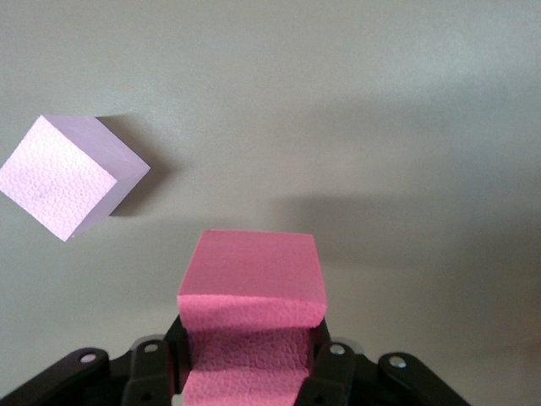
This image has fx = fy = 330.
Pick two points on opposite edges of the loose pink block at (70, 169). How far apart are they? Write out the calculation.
Physical size: about 8.3 cm
Endpoints: (30, 215), (107, 128)
Size in the image = sqrt((107 - 30)^2 + (215 - 128)^2) = 116 px
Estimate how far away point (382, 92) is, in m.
0.253
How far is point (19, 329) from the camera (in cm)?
31.2
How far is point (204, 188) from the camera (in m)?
0.274
